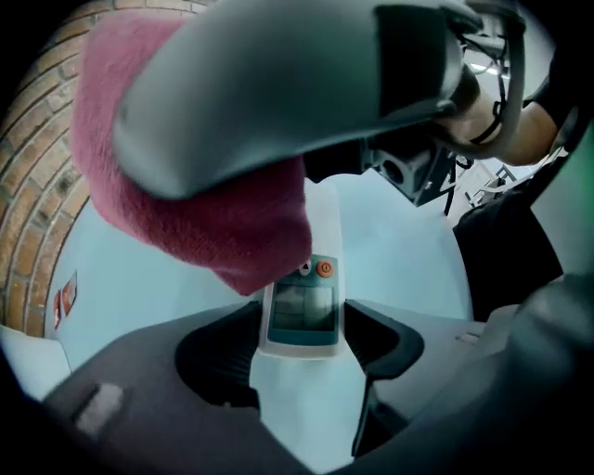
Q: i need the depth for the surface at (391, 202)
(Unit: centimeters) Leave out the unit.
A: 16.8
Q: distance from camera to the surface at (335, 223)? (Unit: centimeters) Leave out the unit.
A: 11.6
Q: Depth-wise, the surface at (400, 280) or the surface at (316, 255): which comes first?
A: surface at (316, 255)
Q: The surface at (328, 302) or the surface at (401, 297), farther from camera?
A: surface at (401, 297)
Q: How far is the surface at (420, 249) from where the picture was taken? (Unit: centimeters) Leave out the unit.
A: 13.9
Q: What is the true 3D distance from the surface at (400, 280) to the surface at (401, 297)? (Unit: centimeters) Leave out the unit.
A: 1.7
